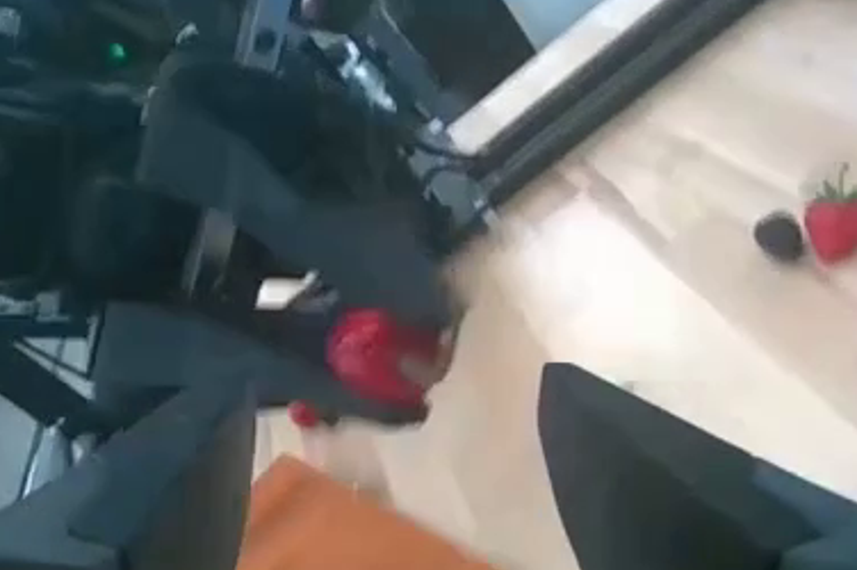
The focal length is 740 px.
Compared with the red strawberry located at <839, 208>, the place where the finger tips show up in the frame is lower.
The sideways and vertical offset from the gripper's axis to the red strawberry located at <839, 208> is 25.5 centimeters to the right and 4.8 centimeters down.
